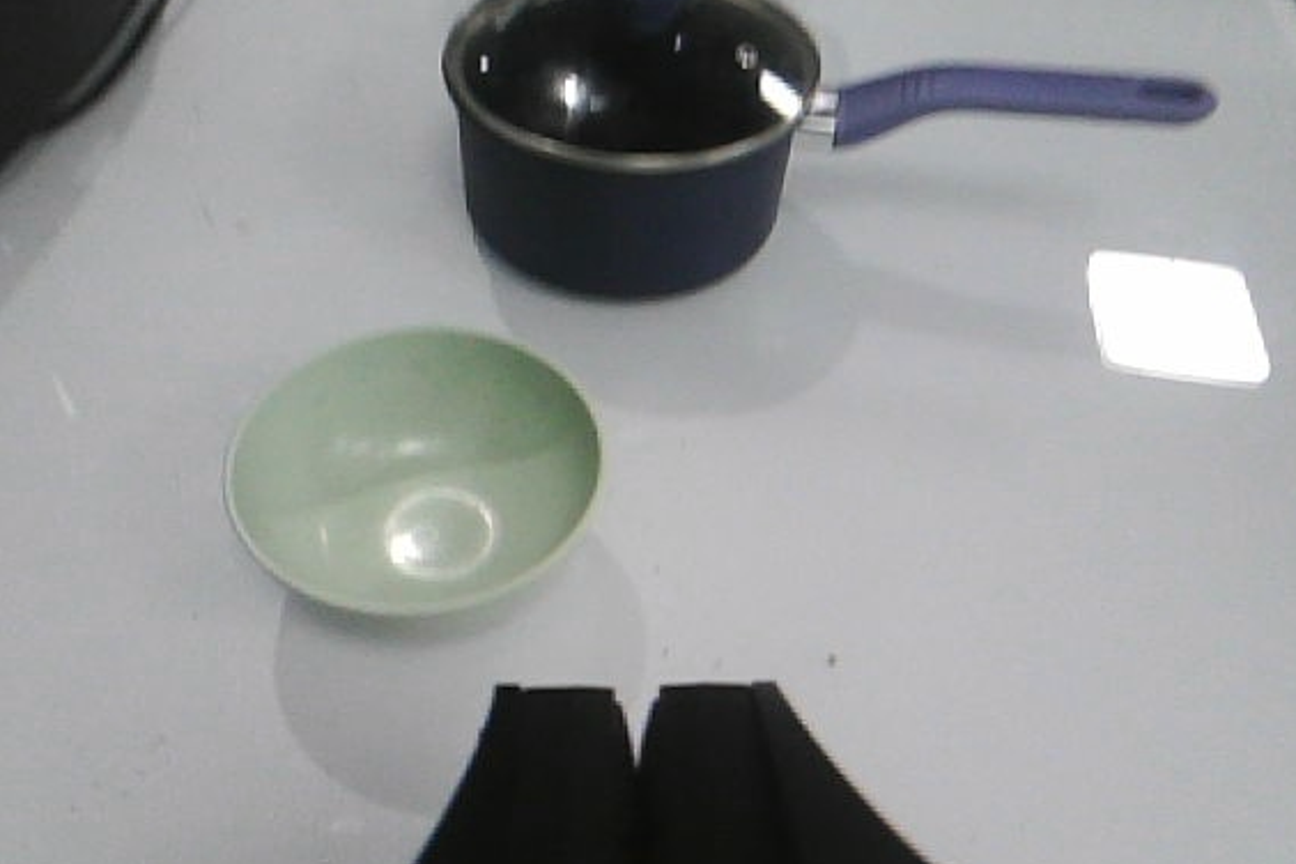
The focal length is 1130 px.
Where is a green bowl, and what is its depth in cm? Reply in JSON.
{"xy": [417, 474], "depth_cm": 47.8}
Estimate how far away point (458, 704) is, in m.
0.411
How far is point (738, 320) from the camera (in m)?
0.545
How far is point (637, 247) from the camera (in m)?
0.513
